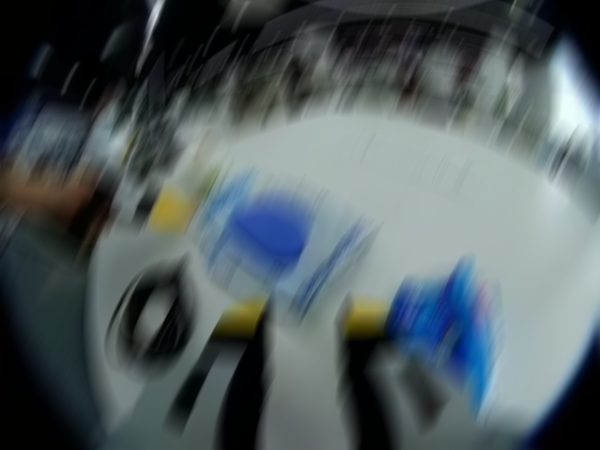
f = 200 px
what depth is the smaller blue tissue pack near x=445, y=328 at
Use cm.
Depth: 9.5 centimetres.
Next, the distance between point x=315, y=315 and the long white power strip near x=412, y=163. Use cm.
approx 30.1 centimetres
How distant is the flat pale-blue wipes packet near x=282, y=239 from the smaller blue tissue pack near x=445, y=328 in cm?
Roughly 16.7 centimetres.
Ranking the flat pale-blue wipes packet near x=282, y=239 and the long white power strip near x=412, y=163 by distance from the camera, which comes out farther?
Farther: the long white power strip
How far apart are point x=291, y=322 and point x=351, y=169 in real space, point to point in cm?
Looks like 25.4 centimetres.
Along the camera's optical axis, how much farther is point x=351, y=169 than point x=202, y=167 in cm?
6.7 centimetres behind.
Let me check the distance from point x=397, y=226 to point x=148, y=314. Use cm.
Estimated: 29.7 centimetres.
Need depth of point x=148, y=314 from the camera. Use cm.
Roughly 15.1 centimetres.
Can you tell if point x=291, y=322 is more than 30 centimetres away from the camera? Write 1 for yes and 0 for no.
0
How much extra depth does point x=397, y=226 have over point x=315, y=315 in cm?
Roughly 5.8 centimetres.
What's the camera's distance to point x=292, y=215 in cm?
About 22.3 centimetres.
